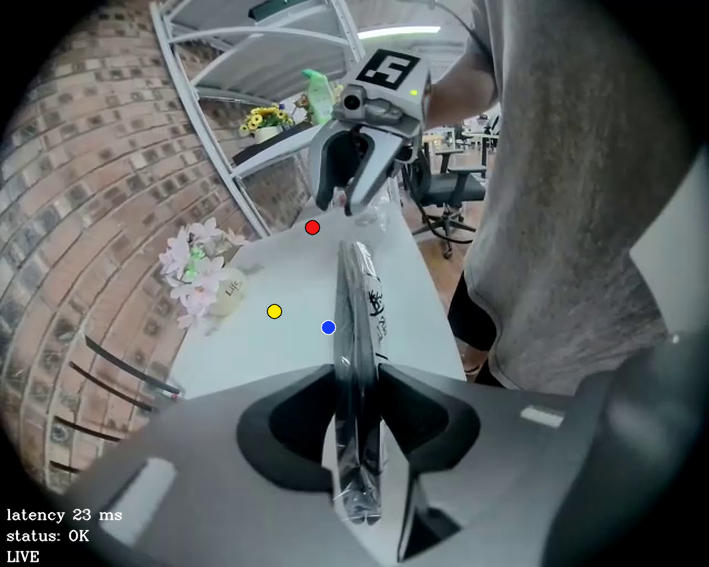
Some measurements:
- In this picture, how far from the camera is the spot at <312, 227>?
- approx. 49.8 centimetres
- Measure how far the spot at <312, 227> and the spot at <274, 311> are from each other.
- approx. 30.2 centimetres
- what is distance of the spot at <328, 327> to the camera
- approx. 24.5 centimetres
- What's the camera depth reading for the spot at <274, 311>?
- approx. 29.8 centimetres
